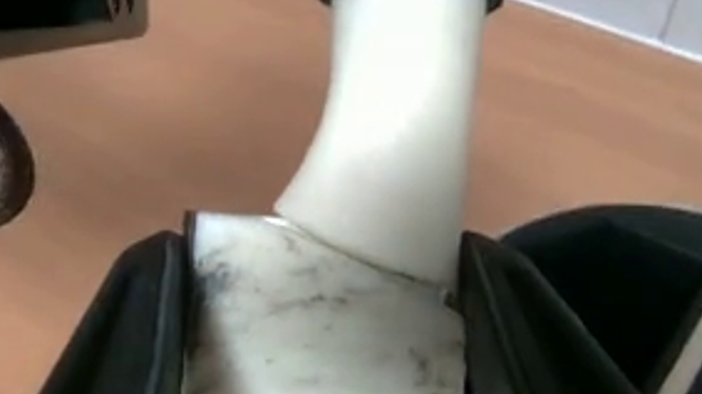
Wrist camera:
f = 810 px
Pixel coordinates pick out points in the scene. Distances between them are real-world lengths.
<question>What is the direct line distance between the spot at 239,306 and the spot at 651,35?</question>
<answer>665 mm</answer>
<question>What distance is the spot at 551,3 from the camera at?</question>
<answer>756 mm</answer>
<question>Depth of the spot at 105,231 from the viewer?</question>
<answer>595 mm</answer>
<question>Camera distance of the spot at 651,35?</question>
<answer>715 mm</answer>
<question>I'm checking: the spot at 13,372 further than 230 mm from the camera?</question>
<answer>Yes</answer>
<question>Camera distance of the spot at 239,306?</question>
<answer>122 mm</answer>
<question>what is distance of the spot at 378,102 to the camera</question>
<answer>127 mm</answer>
